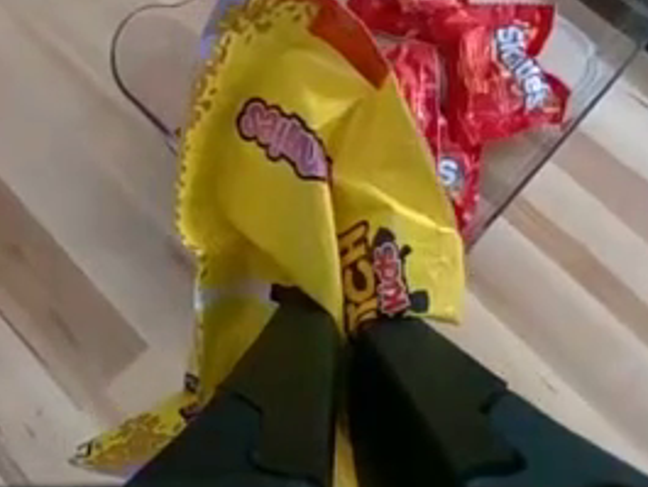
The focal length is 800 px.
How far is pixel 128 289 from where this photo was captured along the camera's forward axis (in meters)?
0.39

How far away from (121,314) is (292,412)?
0.33 metres

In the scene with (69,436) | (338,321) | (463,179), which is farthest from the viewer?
(463,179)

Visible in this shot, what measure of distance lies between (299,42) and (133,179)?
0.32m

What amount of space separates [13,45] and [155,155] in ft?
0.35

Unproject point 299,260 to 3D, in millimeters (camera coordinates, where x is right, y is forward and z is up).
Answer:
(-3, 103, -2)

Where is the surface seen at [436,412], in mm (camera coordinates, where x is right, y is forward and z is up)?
(10, 72, -15)

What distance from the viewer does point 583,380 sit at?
0.40 meters

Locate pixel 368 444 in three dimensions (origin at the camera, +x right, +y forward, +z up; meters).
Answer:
(0.005, 0.091, -0.022)

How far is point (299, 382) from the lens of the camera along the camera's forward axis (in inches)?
3.02

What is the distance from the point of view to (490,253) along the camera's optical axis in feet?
1.36

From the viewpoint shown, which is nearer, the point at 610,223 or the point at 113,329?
the point at 113,329

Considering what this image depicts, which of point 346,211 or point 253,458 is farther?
point 346,211

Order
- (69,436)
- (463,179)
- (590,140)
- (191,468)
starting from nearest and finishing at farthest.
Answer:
(191,468)
(69,436)
(463,179)
(590,140)

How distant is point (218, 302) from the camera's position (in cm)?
11.0

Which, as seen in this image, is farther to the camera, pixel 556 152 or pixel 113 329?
pixel 556 152

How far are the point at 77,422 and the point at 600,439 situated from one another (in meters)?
0.24

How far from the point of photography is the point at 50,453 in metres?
0.36

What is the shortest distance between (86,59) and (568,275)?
0.28 m

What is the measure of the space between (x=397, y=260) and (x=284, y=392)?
35 mm

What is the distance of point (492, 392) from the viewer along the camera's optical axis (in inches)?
2.99

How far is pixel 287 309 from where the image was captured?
9.9 cm

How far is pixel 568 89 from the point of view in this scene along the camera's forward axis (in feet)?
1.47
